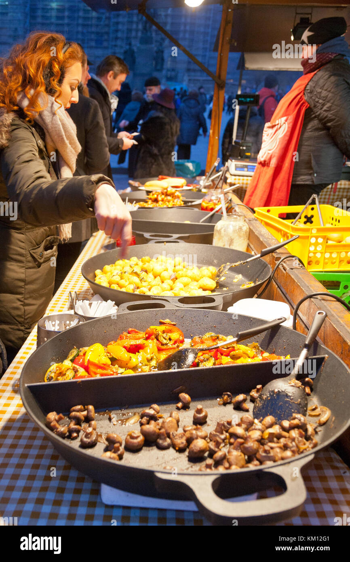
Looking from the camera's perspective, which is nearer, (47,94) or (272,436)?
(272,436)

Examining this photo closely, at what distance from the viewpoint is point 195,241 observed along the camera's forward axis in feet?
8.68

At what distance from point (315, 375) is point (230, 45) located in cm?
708

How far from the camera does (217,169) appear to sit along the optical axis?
31.0 ft

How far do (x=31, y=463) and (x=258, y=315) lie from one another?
0.95 metres

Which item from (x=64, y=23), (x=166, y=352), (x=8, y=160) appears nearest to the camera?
(x=166, y=352)

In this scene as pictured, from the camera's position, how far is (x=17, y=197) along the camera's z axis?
160cm

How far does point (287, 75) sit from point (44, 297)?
396 inches

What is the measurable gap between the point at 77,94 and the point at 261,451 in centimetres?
197

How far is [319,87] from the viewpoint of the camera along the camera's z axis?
340 cm

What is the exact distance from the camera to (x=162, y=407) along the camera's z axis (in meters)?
1.14

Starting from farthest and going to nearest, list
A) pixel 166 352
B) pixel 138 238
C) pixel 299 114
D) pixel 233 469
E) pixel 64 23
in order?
pixel 64 23, pixel 299 114, pixel 138 238, pixel 166 352, pixel 233 469

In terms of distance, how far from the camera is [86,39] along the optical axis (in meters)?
9.16

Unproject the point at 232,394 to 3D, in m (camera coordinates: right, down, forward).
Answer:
(0.17, 0.33, 1.20)

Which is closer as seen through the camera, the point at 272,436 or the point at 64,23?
the point at 272,436

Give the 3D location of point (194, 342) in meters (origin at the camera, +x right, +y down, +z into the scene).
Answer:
(0.07, 0.21, 1.40)

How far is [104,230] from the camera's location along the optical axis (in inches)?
54.0

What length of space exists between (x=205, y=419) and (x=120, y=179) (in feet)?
33.8

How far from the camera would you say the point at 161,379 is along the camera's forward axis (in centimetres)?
112

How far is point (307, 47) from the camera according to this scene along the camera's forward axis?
11.3ft

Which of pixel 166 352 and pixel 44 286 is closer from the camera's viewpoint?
pixel 166 352

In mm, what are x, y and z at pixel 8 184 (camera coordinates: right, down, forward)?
(-675, -391, 1650)

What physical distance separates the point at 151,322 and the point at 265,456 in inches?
28.0
